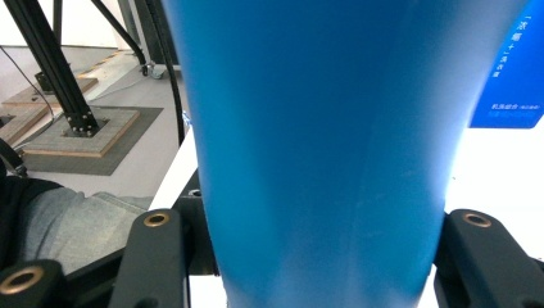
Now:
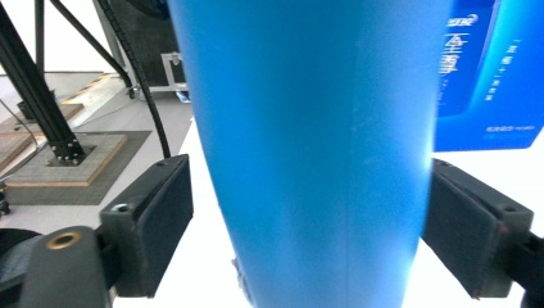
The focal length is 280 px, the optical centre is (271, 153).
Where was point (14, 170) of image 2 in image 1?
[31, 138]
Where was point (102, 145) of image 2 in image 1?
[114, 119]
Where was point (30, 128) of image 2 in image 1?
[47, 99]
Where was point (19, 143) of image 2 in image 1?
[36, 112]
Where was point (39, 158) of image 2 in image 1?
[55, 128]
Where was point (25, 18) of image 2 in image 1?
out of view
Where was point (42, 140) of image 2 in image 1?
[58, 111]
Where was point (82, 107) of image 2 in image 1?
[97, 81]
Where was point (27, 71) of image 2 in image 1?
[47, 42]
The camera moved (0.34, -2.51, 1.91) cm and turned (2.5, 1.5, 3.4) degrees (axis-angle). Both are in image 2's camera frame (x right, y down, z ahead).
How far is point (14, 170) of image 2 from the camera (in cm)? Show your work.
Same point in image 1: (31, 138)
Lens distortion: small
With the camera's turn undone = (31, 138) rotated by (-2.5, -1.5, -3.4) degrees = (18, 165)
Shift in y = 165 - 170 = -5 px, too small to triangulate
Depth by eye: about 137.1 cm
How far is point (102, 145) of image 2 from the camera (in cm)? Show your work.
Same point in image 1: (114, 119)
Lens distortion: small
With the camera's turn undone = (114, 119) rotated by (-2.5, -1.5, -3.4) degrees = (103, 141)
Shift in y = 141 - 145 = -4 px, too small to triangulate
Depth by eye: about 152.8 cm
